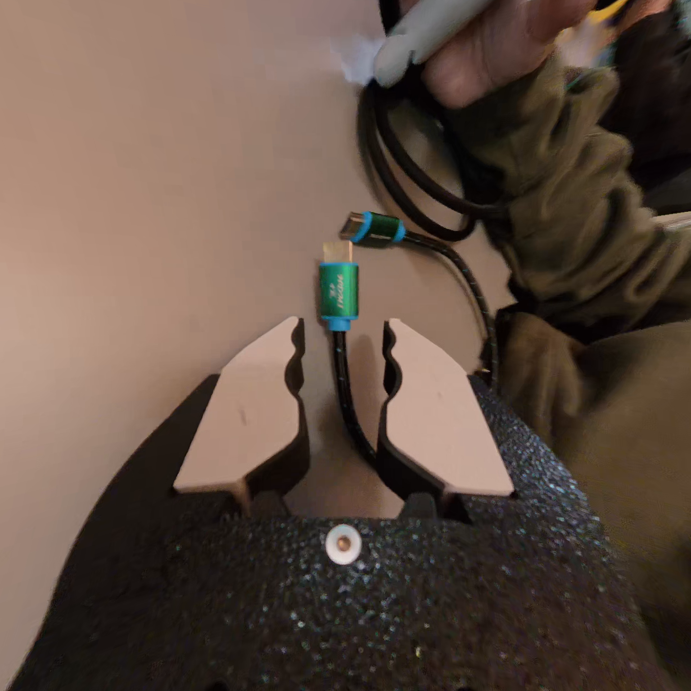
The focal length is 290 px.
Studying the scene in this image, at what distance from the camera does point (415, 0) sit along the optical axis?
0.512ft

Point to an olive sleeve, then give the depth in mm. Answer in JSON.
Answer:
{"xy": [542, 194], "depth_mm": 231}

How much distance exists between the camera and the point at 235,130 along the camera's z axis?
0.14 meters

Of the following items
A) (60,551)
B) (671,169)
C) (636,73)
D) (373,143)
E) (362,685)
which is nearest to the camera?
(362,685)

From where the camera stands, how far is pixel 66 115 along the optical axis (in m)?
0.10

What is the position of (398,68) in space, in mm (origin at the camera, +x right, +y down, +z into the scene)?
(31, -160, 168)

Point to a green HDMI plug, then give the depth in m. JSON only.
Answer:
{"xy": [338, 289], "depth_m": 0.141}

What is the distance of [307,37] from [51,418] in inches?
8.86

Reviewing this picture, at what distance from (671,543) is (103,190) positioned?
340mm

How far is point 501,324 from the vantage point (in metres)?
0.32

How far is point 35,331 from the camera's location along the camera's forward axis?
0.300ft

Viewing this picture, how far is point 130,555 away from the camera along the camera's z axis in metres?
0.05

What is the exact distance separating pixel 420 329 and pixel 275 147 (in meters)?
0.14

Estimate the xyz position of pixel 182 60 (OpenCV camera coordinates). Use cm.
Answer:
(-7.0, -12.2, 12.4)

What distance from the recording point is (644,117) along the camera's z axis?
65.3cm

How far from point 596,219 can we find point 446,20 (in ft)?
0.72

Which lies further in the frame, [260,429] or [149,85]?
[149,85]

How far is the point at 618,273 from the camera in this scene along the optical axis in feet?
0.94

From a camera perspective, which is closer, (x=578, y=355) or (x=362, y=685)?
(x=362, y=685)

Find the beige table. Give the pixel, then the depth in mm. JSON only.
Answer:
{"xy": [149, 187], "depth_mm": 113}
